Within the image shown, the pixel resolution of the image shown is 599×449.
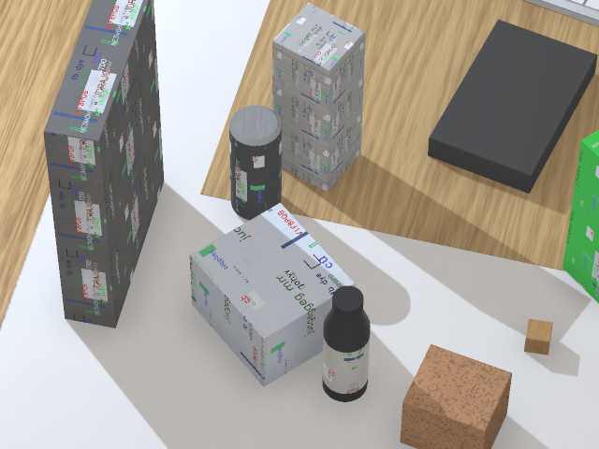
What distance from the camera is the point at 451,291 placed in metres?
2.645

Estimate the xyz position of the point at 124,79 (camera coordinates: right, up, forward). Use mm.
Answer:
(-165, 137, 2436)

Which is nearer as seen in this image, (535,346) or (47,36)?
(535,346)

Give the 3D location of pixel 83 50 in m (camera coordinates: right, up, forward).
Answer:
(-0.205, 0.165, 2.440)

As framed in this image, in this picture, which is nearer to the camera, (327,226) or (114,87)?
(114,87)

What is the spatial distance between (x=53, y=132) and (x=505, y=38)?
2.087ft

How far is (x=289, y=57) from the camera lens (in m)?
2.589

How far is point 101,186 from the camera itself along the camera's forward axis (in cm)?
242.7

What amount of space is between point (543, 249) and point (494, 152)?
4.63 inches

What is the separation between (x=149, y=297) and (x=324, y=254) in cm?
19.8

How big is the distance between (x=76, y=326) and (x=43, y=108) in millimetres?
1065

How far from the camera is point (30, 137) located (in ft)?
11.826

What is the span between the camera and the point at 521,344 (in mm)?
2605

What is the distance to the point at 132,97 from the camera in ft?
8.154

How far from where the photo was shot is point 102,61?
95.74 inches

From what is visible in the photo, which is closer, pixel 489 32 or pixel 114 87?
pixel 114 87

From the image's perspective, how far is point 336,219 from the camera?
8.856 ft
